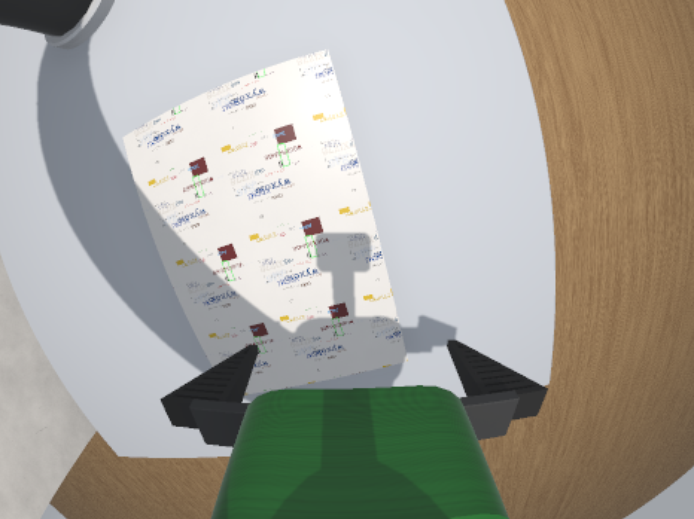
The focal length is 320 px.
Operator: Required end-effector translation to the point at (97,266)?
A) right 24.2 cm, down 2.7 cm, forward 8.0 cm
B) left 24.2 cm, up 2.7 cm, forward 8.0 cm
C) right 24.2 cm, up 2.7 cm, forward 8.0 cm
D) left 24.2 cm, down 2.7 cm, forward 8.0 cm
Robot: B
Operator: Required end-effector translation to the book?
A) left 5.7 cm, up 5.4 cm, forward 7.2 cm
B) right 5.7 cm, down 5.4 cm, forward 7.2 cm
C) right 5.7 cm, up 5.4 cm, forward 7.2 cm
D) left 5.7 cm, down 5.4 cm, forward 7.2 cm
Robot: A
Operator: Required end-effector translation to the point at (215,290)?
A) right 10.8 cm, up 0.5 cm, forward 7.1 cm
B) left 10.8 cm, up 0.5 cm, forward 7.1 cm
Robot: B
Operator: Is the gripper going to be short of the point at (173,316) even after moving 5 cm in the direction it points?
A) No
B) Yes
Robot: B
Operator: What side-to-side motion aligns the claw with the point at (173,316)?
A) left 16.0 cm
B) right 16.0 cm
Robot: A
